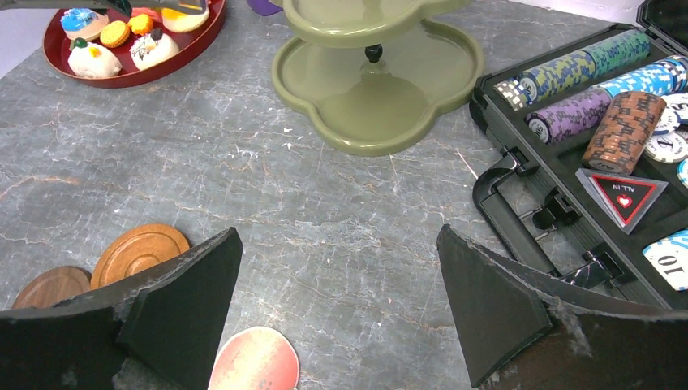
tool tip to the olive-green stand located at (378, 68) along axis	0.351 m
sideways move to the olive-green stand	right by 0.050 m
